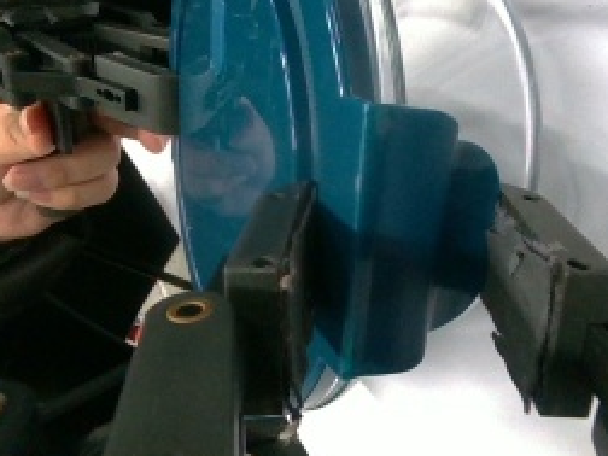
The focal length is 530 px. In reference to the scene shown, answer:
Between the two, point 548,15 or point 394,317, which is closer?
point 394,317

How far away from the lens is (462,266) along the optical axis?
10.1 centimetres

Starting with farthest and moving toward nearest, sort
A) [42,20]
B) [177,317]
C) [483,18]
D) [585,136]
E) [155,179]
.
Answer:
[155,179] > [42,20] > [483,18] > [585,136] > [177,317]

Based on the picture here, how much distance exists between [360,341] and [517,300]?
2.8cm

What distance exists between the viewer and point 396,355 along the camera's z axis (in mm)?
97

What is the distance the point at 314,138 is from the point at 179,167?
12.5cm

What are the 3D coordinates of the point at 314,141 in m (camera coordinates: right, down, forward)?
(0.002, -0.017, 0.100)

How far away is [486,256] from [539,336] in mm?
28

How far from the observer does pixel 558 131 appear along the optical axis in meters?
0.161

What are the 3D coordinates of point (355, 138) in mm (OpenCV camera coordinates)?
(9, -15, 85)

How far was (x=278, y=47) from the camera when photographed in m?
0.112

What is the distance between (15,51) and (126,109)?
0.048 m

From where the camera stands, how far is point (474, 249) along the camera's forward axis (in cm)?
10.0

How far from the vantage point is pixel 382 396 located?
18.6cm

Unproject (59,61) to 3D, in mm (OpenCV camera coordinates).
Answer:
(-93, -64, 204)

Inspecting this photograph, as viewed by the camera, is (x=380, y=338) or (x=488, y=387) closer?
(x=380, y=338)

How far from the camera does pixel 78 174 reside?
0.893 ft

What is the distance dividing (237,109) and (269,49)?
0.100 feet

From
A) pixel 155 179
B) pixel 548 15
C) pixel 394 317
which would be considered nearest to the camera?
pixel 394 317

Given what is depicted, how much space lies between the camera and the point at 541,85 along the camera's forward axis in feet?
0.562

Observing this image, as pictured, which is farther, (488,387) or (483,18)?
(483,18)

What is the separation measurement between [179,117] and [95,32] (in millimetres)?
85

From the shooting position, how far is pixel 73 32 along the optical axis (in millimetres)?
245
